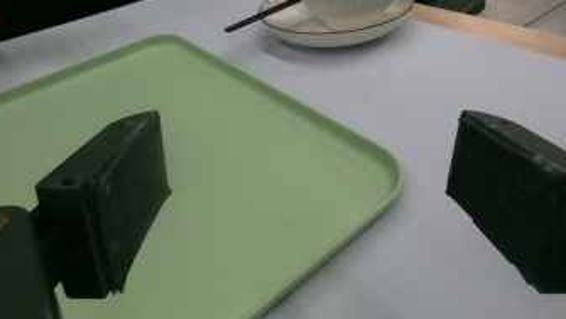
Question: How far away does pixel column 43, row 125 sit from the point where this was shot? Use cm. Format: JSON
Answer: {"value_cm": 34.5}

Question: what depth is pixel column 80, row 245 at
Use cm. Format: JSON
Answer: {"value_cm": 7.1}

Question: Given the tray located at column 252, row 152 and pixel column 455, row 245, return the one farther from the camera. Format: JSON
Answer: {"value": "tray located at column 252, row 152"}

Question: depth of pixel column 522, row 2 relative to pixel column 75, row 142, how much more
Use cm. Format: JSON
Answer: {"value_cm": 185.6}

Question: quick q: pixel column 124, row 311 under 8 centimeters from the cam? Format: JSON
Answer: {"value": false}

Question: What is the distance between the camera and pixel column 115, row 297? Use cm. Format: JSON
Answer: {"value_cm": 20.4}

